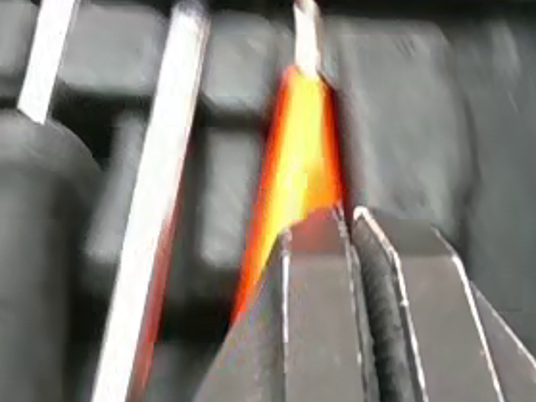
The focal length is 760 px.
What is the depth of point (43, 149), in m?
0.110
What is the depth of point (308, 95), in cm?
12.1
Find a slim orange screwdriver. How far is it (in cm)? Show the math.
Pixel: (298, 135)
Endpoints: (266, 153), (341, 168)
Apparent span = sqrt((341 - 266)^2 + (168 - 153)^2) = 76 px
Physical span: about 1.2 cm
Distance = focal length * physical span / apparent span = 760 * 1.2 / 76 = 12.0 cm
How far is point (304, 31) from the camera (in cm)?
13.5
